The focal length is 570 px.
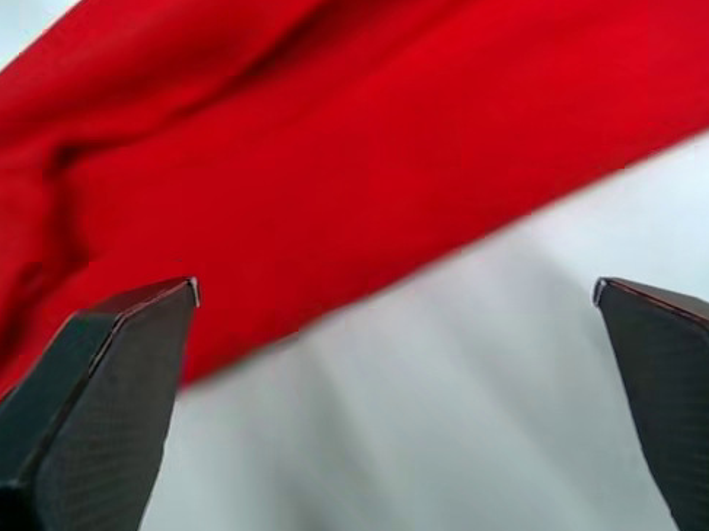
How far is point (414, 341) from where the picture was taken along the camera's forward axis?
145mm

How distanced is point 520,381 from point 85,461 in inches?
3.72

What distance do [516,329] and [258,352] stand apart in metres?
0.070

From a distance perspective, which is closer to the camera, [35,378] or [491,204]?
[35,378]

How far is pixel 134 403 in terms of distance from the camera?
7.7cm

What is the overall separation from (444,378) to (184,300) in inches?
2.65

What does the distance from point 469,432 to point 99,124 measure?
0.514ft

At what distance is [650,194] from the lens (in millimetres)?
124

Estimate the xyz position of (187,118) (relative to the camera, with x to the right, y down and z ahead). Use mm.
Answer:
(-55, -49, 188)

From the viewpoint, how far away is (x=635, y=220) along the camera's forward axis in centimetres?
12.4

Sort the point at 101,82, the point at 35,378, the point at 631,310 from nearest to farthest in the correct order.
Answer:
the point at 35,378 < the point at 631,310 < the point at 101,82

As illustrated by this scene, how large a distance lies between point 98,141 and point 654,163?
174mm

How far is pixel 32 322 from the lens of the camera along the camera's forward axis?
0.602 ft

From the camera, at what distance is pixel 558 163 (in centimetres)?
13.2

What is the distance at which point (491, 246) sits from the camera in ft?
0.452

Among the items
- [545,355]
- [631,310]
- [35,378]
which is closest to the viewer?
[35,378]

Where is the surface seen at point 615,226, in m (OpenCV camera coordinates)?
(0.058, -0.009, 0.126)

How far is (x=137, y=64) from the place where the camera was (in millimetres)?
180

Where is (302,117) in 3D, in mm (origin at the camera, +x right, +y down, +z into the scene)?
(-15, -43, 163)

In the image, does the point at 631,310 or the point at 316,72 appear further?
the point at 316,72

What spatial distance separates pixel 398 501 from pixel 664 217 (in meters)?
0.090

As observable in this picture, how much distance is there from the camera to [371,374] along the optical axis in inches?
5.84

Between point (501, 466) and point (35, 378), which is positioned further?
point (501, 466)
